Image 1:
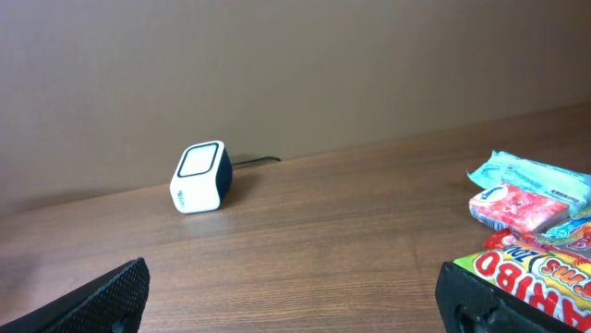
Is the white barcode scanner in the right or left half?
Left.
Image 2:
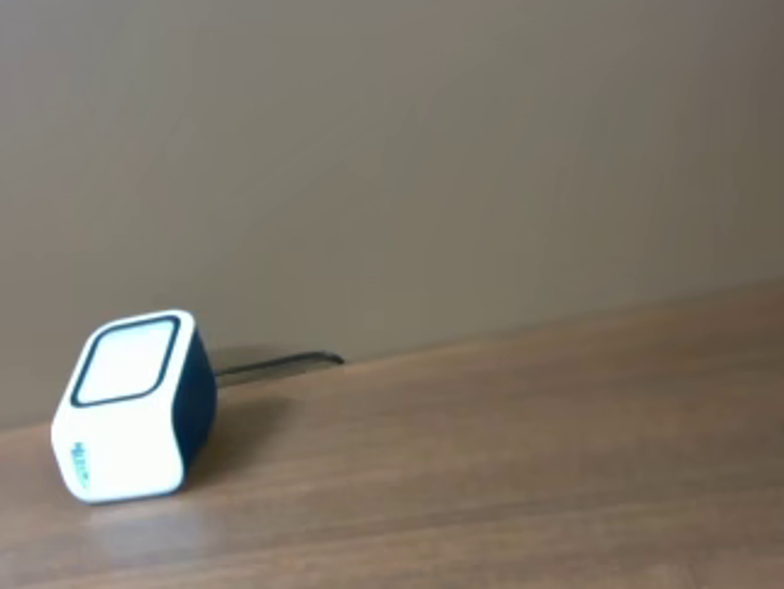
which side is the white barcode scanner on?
Left.
